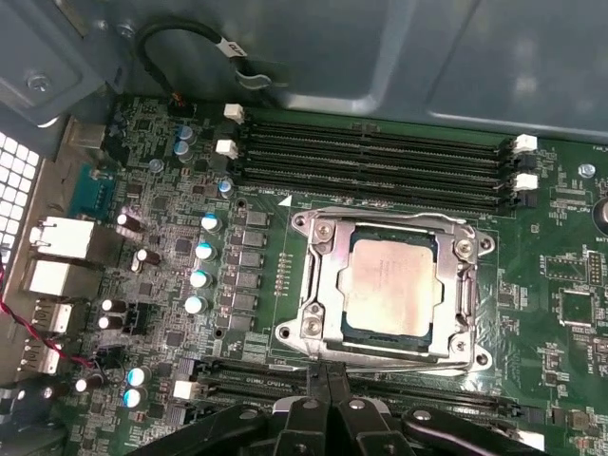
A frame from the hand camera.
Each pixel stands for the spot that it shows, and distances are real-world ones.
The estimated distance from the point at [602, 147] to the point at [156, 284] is 24.6 cm.
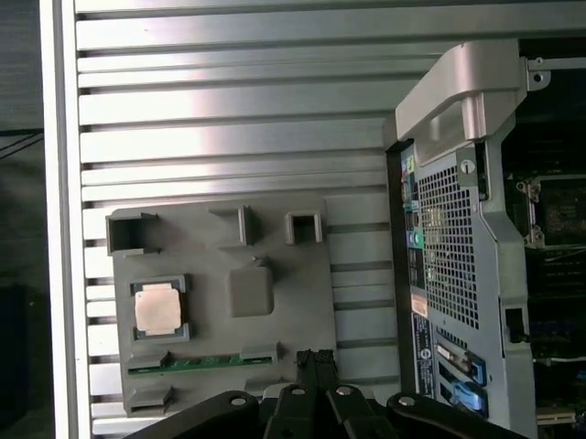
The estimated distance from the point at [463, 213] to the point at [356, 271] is 15.1 cm.
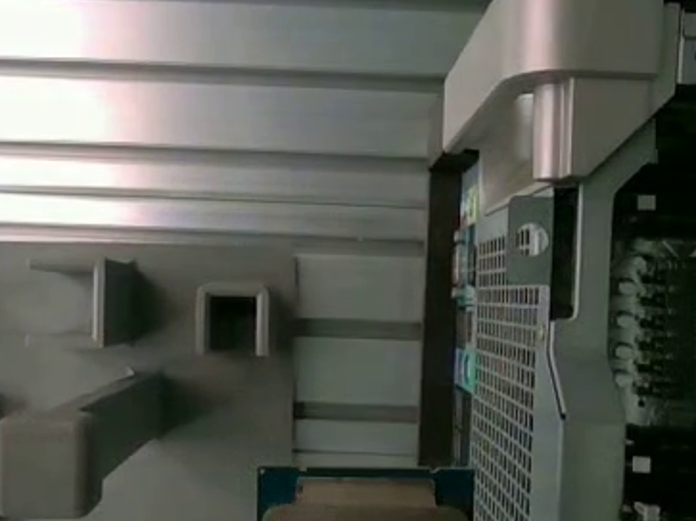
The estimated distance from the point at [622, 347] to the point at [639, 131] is 15.3 cm.
